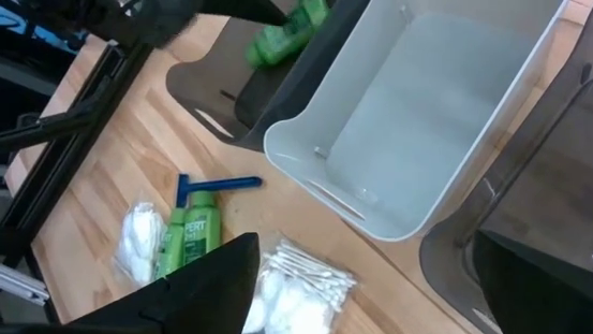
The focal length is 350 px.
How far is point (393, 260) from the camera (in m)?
0.283
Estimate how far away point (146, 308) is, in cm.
6.2
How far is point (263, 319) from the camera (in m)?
0.298
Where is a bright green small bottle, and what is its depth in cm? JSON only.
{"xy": [204, 223], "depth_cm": 35.1}
